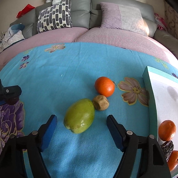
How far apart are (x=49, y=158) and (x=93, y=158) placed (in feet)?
0.21

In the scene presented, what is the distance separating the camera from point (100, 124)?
0.12 meters

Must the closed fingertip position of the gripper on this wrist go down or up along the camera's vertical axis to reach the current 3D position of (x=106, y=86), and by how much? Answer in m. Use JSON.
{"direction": "up", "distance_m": 0.048}

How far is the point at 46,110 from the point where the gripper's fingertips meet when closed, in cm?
6.1

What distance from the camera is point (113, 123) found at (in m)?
0.09

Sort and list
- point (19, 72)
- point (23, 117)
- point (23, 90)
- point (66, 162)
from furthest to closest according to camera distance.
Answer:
point (19, 72), point (23, 90), point (23, 117), point (66, 162)

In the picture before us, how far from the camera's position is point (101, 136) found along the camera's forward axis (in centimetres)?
10.2

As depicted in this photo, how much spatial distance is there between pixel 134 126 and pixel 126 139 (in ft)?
0.20

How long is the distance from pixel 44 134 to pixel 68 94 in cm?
9.2

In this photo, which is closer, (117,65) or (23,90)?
(23,90)

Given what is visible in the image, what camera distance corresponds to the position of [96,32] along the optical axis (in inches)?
16.74

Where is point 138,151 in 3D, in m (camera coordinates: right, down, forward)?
(0.076, 0.088, 0.082)

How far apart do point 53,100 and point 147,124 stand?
0.17 m

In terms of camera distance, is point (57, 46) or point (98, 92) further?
point (57, 46)

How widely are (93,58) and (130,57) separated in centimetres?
12.4

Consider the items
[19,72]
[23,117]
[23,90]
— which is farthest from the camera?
[19,72]

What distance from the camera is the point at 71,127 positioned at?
90 mm

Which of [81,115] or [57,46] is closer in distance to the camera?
[81,115]

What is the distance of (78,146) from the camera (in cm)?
9.4

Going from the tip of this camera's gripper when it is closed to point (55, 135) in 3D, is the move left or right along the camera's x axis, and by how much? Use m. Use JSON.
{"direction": "left", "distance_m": 0.038}

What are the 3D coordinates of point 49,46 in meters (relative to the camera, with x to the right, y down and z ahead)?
(-0.165, -0.191, 0.303)

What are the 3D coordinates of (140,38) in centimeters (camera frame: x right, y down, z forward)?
(32.5, -31.2, 37.4)

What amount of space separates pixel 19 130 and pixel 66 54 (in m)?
0.24

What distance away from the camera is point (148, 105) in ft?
0.43

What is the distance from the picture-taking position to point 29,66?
0.716 feet

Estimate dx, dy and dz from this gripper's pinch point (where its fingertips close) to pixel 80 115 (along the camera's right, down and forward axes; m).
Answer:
(0.001, -0.013, -0.032)

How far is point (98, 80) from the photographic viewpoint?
13.7cm
